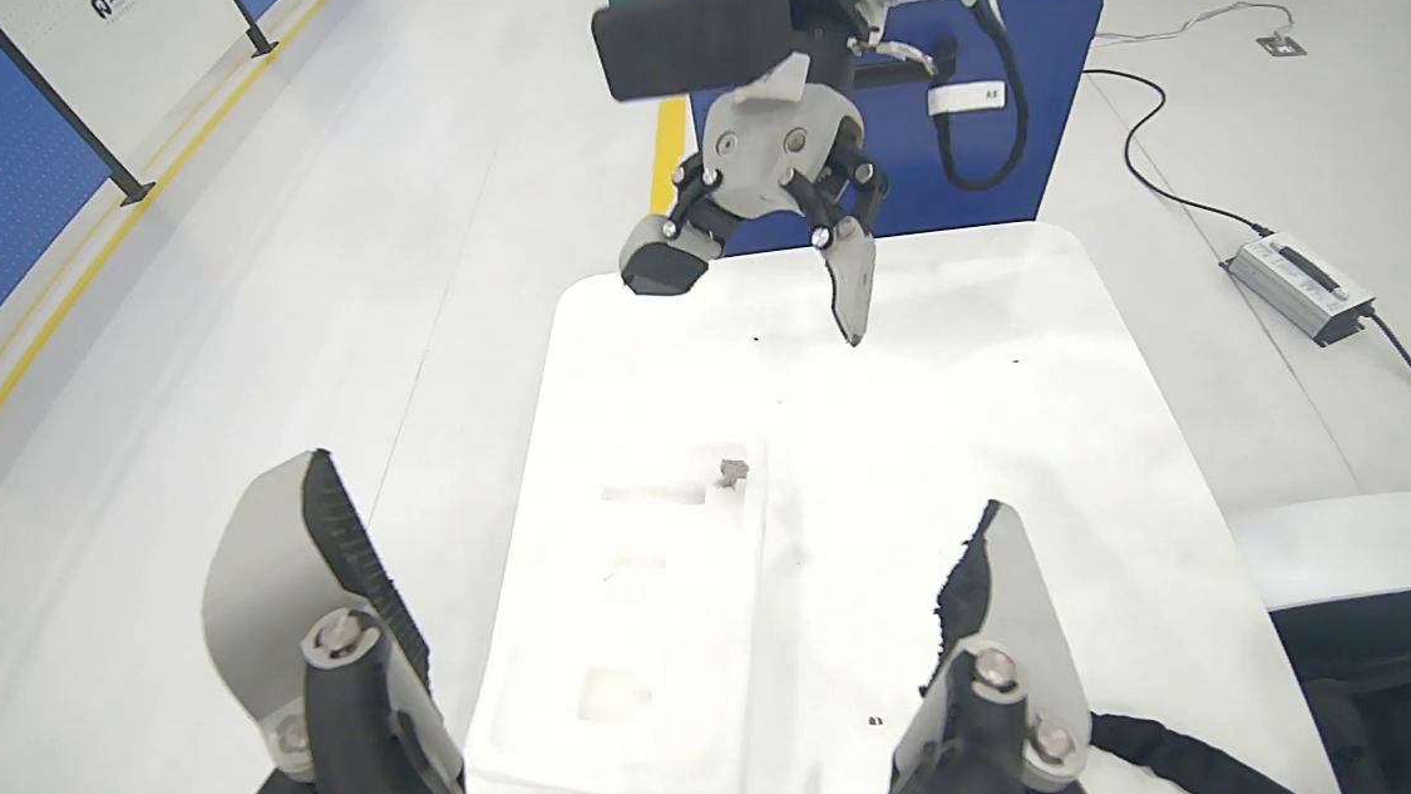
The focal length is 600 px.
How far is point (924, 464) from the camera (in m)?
0.525
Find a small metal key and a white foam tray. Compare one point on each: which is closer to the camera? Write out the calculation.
Small metal key: pixel (729, 473), depth ~ 52.2 cm
White foam tray: pixel (656, 679), depth ~ 43.7 cm
Depths: 43.7 < 52.2
Closer: white foam tray
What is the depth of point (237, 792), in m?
1.099
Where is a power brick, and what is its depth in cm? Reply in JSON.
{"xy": [1300, 289], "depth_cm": 114.4}
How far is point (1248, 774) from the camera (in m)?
0.347
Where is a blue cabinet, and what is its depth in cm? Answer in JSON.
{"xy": [1044, 116], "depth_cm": 61.5}
